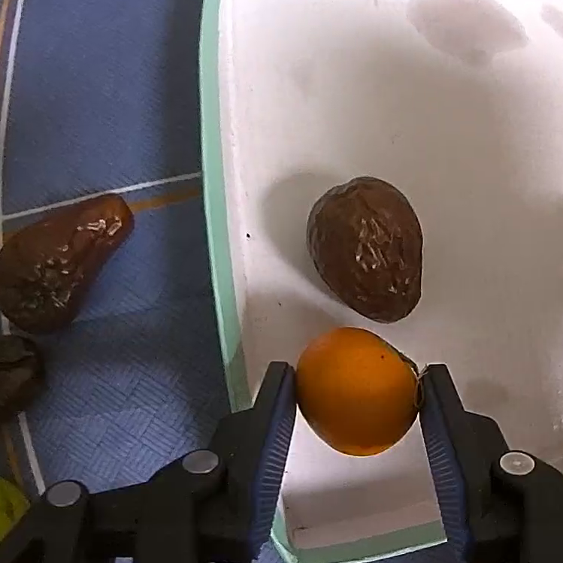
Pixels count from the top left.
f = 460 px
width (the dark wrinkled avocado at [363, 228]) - 3.3 centimetres
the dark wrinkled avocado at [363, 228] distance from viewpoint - 13.0 centimetres
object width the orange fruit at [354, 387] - 3.3 centimetres
